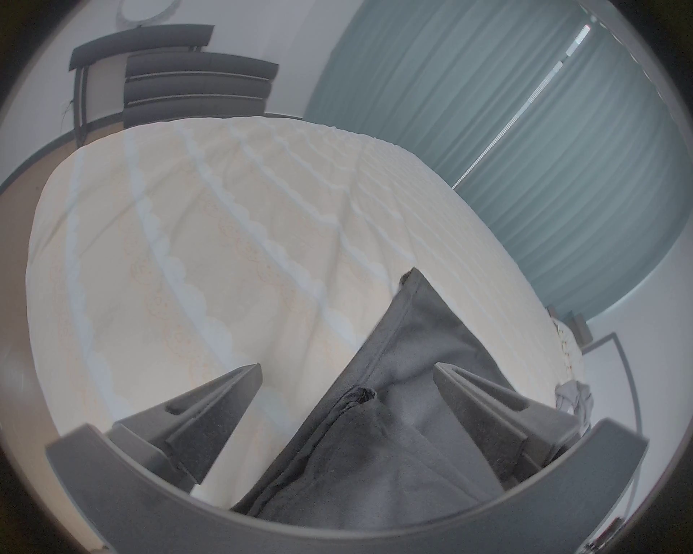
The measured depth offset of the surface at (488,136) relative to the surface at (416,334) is 0.745 m.
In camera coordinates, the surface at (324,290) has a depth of 0.152 m.
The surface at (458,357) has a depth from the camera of 0.181 m.
